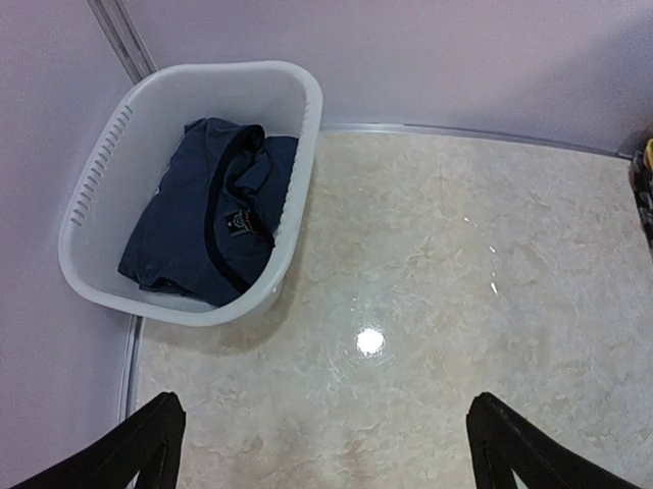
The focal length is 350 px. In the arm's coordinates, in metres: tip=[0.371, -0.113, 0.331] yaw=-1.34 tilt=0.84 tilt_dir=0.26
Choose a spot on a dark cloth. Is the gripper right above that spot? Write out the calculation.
Dark cloth: pixel (200, 243)
Where the gripper would land: (333, 391)
Gap right in the image ≈ -0.179 m
Gap up in the image ≈ 0.185 m
Image right, in the arm's axes = (cos(yaw), sin(yaw)) = (cos(-1.34), sin(-1.34)) = (0.229, -0.973)
Image up, in the arm's axes = (-sin(yaw), cos(yaw)) = (0.973, 0.229)
Move = gap right × image right + gap up × image up = -0.179 × (0.229, -0.973) + 0.185 × (0.973, 0.229) = (0.139, 0.217) m
New position = tip + move = (0.371, -0.113) + (0.139, 0.217) = (0.510, 0.104) m
Length of the move = √(0.139² + 0.217²) = 0.258 m
Lined up (within 0.02 m)? 0.258 ≥ 0.02, so no
